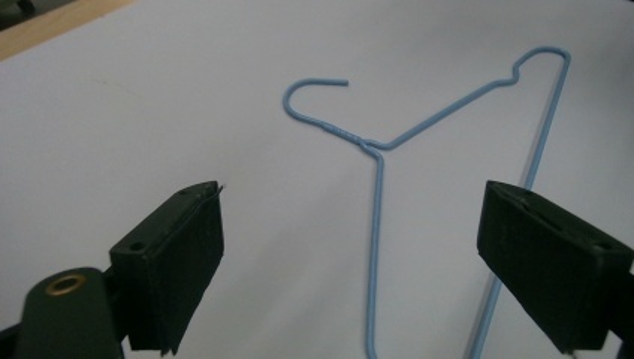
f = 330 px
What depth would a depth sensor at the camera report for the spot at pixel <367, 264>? 19.8 centimetres
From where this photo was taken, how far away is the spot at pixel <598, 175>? 23.3 centimetres
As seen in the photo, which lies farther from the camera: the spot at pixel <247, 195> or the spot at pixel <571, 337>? The spot at pixel <247, 195>
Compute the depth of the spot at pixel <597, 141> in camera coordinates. 25.0 centimetres
